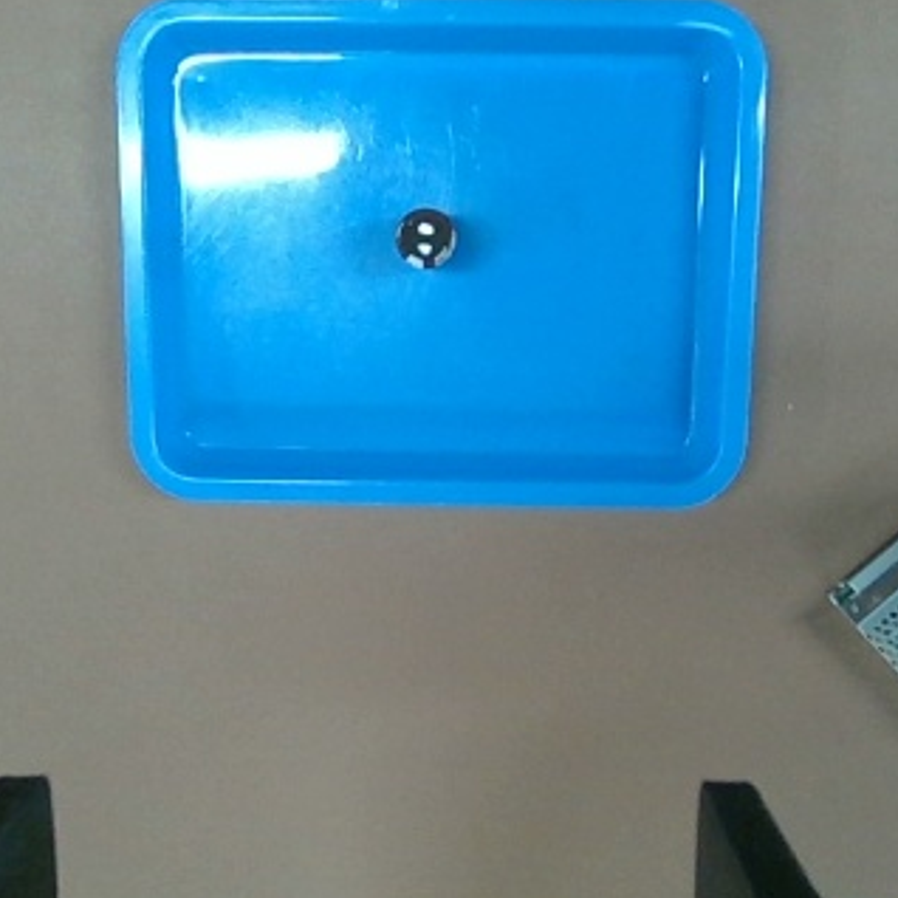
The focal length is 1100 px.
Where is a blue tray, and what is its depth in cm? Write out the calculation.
Pixel: (577, 134)
Edges: (125, 252), (755, 252)
Apparent size = 755 - 125 = 630 px
True size ≈ 33.0 cm
Depth = focal length × true size / apparent size = 1100 × 33.0 / 630 = 57.6 cm
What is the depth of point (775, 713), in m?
0.65
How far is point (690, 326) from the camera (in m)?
0.60
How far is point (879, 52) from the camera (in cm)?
57.9
